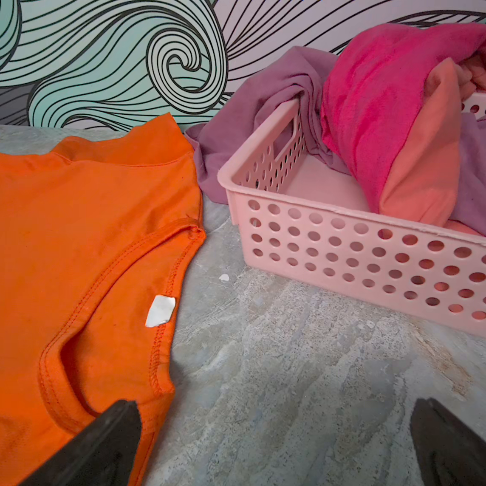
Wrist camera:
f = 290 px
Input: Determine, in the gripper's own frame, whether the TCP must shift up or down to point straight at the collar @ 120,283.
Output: Down
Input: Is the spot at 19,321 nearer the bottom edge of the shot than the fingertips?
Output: No
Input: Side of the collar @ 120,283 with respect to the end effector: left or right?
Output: Left
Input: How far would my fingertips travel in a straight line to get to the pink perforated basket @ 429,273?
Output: 134 millimeters
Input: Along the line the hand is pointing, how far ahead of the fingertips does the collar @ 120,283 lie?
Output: 134 millimeters
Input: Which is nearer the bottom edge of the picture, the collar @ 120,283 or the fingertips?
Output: The fingertips
